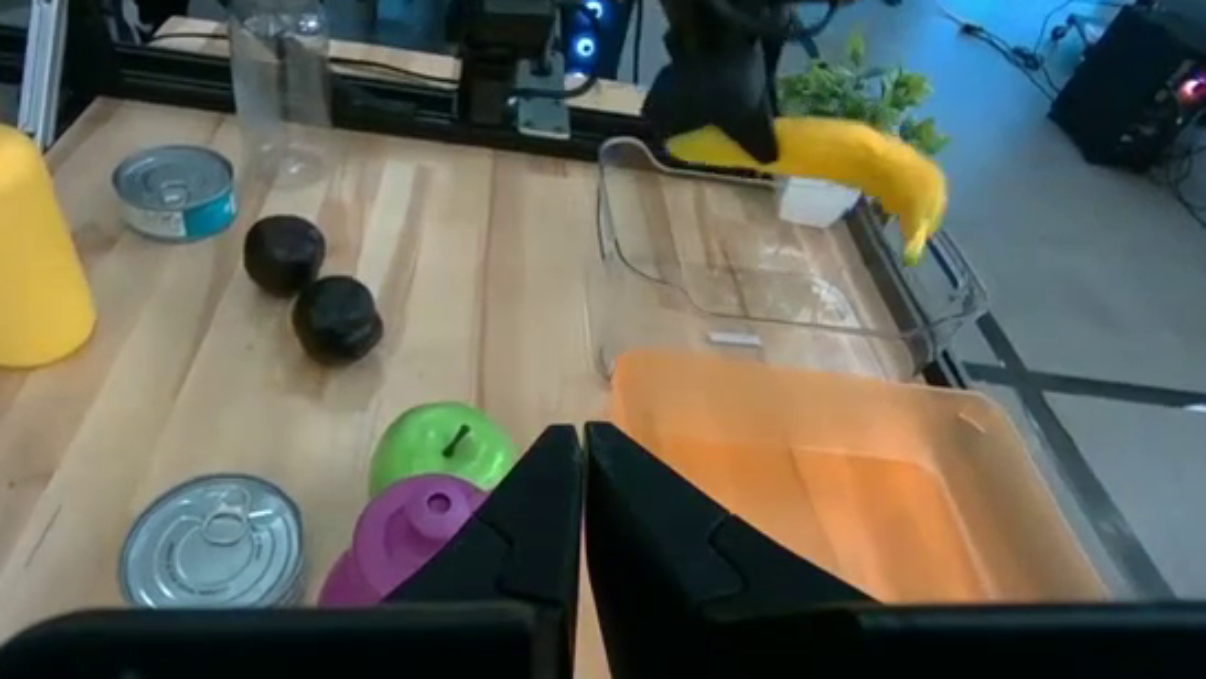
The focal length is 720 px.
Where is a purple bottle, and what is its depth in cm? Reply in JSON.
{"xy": [420, 512], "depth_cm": 19.6}
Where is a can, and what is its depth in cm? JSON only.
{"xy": [212, 547], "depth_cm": 35.1}
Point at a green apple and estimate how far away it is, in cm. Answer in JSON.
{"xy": [444, 437], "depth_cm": 36.9}
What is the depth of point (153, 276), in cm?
51.1
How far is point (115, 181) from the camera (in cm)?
53.1
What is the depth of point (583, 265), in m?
0.597
